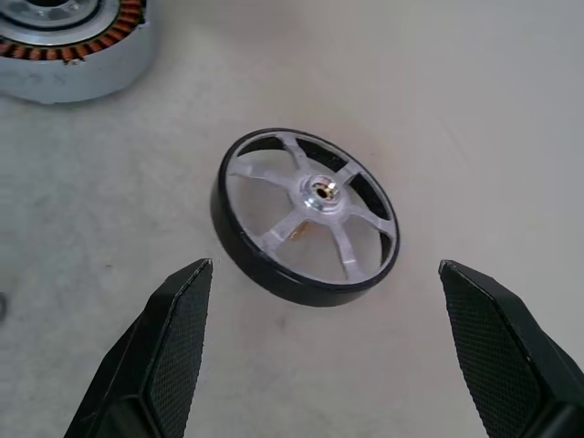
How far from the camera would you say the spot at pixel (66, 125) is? 16.1 centimetres.
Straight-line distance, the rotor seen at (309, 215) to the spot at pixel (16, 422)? 12.3 centimetres.
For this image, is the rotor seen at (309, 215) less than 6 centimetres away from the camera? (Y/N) N.
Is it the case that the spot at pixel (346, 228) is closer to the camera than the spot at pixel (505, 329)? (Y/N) N.
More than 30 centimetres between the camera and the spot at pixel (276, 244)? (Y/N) N.
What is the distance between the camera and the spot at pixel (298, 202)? 14.3 centimetres.
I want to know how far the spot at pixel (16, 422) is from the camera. 11.8 centimetres.
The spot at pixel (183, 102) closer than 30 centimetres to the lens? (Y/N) Y.
